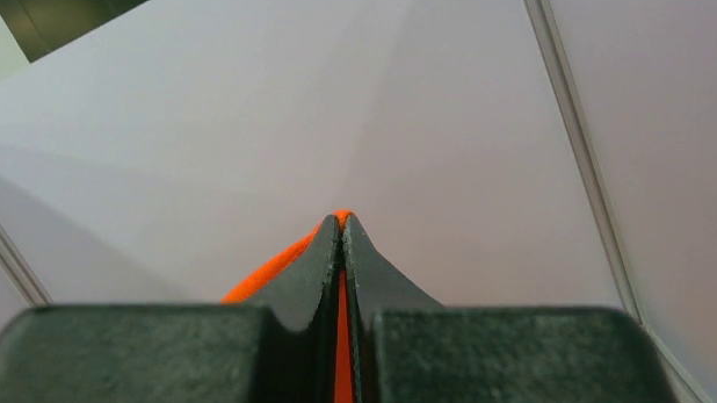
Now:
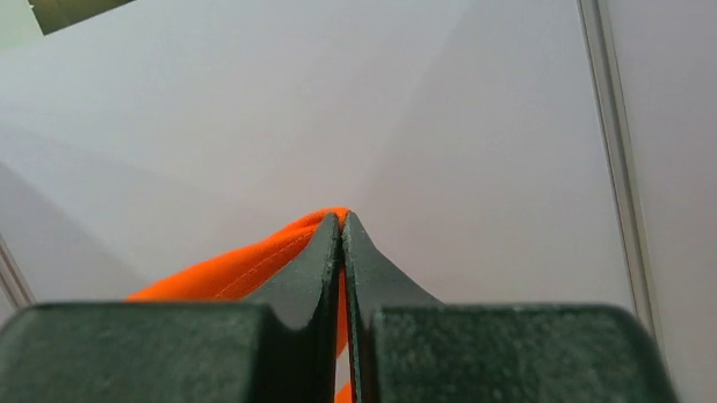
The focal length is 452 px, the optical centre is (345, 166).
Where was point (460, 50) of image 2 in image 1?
[415, 28]
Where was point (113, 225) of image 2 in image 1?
[121, 228]
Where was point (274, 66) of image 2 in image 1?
[251, 63]
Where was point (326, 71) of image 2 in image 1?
[298, 61]
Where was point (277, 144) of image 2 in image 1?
[263, 133]
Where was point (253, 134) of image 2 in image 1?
[239, 126]
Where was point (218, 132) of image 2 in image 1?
[208, 129]
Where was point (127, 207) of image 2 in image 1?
[132, 209]
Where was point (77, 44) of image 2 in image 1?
[68, 65]
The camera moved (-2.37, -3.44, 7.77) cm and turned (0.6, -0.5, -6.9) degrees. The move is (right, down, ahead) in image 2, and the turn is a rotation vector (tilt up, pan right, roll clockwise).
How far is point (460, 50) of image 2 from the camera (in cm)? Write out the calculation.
In image 1: (415, 28)
Lens distortion: small
Without the rotation = (415, 28) rotated by (-0.6, 0.5, 6.9) degrees = (435, 43)
Parallax in x = 435 − 460 = -25 px
Pixels from centre = 435 − 345 = 90 px
Depth = (focal length × move right − pixels from centre × move ahead) ÷ parallax = (452 × (-2.37) − 90 × 7.77) ÷ (-25) = (-1071.24 − 699.3) ÷ (-25) = -1770.54 ÷ (-25) = 70.8 cm
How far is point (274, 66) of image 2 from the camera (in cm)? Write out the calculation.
In image 1: (251, 63)
Lens distortion: small
Without the rotation = (251, 63) rotated by (-0.6, 0.5, 6.9) degrees = (268, 58)
Parallax in y = 58 − 66 = -8 px, too small to triangulate
Depth ≈ 76.0 cm
